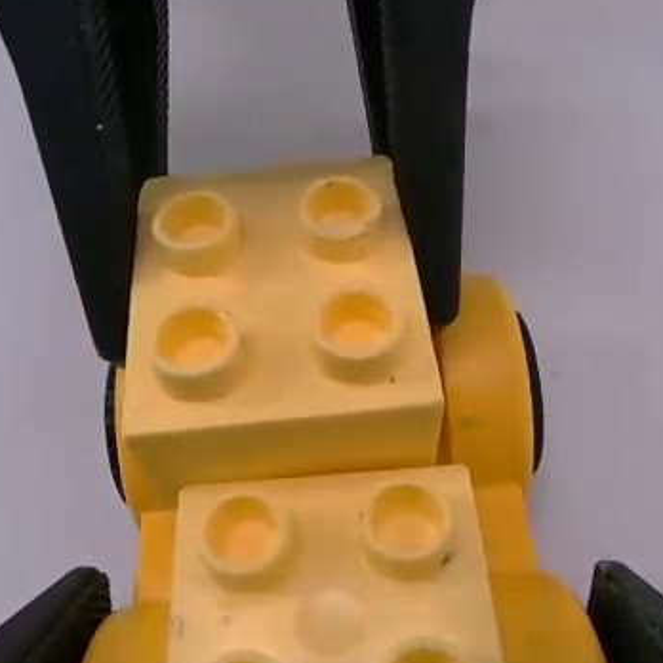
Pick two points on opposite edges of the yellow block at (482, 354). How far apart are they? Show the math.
True span ≈ 3.0 cm
Edges: (478, 274), (490, 482)
Apparent span = √((490 − 478)² + (482 − 274)²) = 208 px
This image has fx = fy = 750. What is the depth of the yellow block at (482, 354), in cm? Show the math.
Distance from the camera = focal length × true span / apparent span = 750 × 3.0 / 208 = 10.8 cm
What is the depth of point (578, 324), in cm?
14.0
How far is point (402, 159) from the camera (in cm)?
8.6
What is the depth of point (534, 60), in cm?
19.2
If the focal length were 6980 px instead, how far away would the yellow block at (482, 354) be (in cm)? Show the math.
Distance from the camera = focal length × true span / apparent span = 6980 × 3.0 / 208 = 100.7 cm
